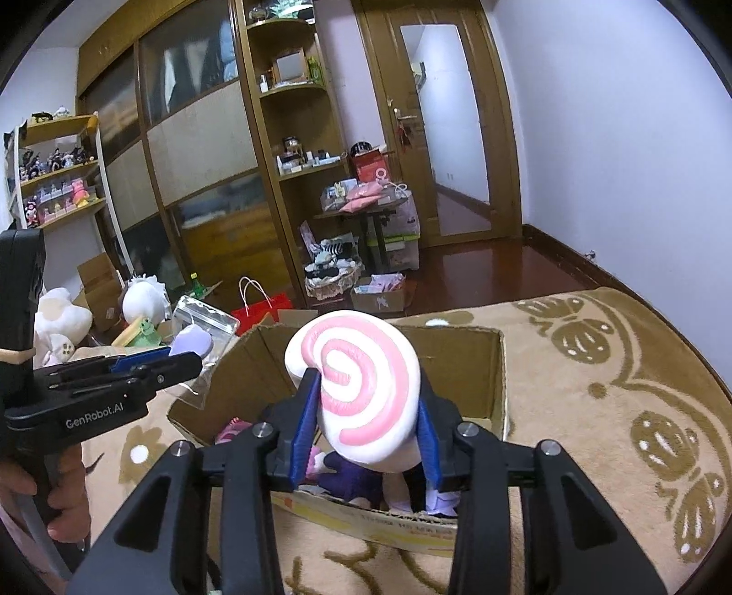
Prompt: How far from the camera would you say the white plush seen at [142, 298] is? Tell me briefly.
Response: About 0.88 m.

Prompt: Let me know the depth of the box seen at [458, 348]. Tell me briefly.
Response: Around 0.21 m.

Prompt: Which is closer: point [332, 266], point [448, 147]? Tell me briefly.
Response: Point [332, 266], I think.

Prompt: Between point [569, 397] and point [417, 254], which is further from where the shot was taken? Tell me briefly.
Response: Probably point [417, 254].

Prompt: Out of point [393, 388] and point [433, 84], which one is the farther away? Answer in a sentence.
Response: The more distant is point [433, 84].

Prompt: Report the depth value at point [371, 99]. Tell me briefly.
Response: Approximately 1.46 m.

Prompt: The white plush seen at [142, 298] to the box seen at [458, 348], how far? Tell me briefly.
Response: About 1.18 m apart.

